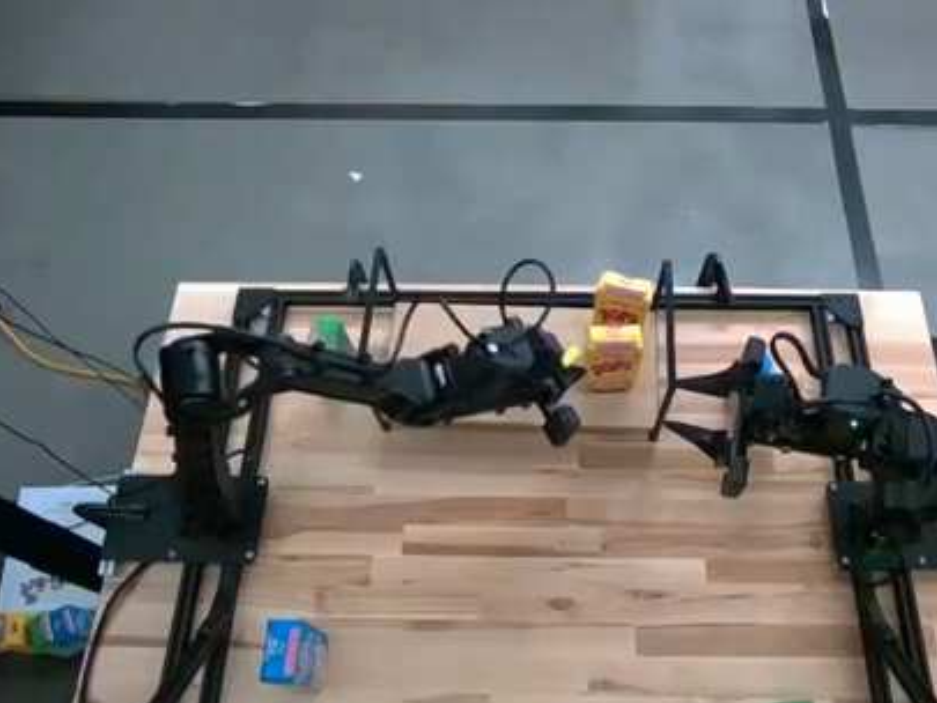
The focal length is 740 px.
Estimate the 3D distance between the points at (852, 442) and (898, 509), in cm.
15.5
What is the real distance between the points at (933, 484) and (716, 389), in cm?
29.4
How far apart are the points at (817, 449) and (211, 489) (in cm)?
71.1
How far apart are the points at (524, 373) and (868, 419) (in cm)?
39.5
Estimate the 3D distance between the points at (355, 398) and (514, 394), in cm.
20.7
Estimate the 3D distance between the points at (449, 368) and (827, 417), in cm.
42.0
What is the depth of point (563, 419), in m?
0.919
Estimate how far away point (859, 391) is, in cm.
73.4
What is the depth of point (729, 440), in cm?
81.7
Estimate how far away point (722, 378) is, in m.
0.839
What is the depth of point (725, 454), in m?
0.812
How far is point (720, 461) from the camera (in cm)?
82.8
